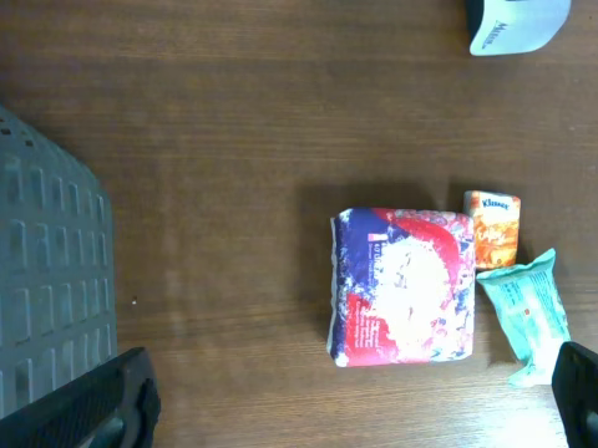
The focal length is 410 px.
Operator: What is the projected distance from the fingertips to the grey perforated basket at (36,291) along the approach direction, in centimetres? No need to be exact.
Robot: 12
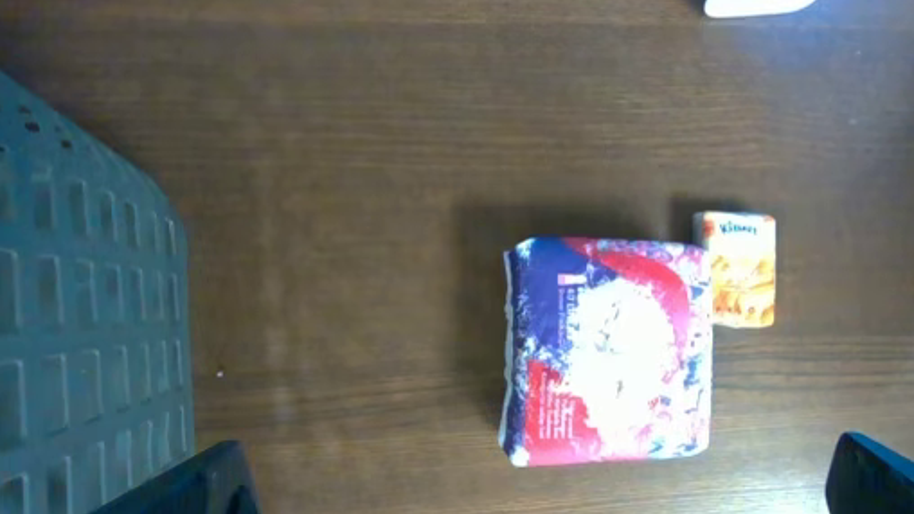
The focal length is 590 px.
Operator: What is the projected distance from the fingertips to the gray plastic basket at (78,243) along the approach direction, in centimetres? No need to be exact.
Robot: 15
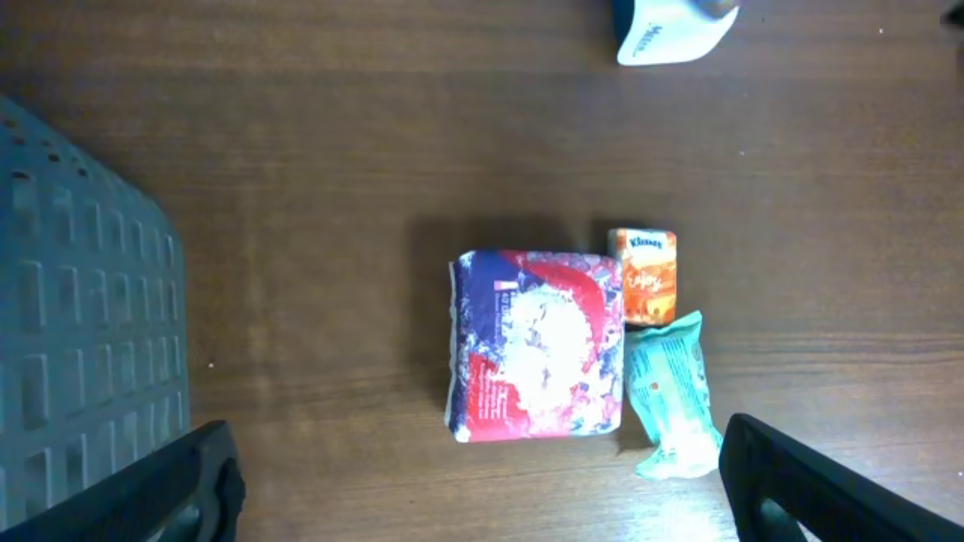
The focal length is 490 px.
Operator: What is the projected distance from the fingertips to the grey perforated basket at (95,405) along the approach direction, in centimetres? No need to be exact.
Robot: 11
